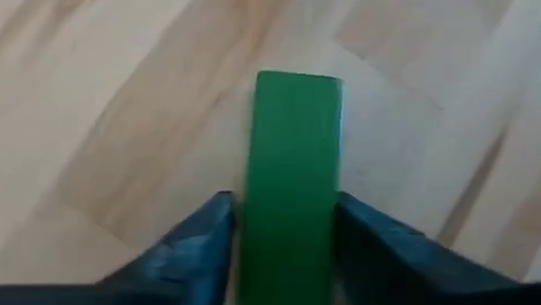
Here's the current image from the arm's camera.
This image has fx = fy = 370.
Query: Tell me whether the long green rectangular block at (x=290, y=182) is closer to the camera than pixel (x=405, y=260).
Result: no
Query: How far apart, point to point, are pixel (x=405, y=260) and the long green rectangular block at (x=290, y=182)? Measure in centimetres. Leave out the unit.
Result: 3.4
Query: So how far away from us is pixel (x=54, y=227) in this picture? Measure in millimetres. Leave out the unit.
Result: 93
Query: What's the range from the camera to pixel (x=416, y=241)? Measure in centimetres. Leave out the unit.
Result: 7.4
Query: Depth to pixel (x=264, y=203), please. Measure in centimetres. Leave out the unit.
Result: 9.3
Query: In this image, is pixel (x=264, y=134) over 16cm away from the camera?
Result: no
